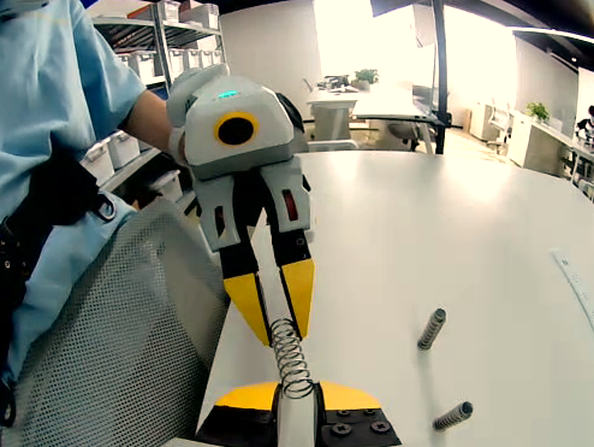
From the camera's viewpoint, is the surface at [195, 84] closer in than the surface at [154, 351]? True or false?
true

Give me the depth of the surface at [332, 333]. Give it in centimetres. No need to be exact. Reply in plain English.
Somewhere near 26 cm.

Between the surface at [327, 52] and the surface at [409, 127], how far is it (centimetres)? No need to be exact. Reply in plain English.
I get 228 cm.

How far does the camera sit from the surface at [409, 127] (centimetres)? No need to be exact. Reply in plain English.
Close to 229 cm.

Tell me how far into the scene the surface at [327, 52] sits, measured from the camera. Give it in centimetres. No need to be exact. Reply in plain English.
349 cm or so.

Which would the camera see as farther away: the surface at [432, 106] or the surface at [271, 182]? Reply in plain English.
It would be the surface at [432, 106].

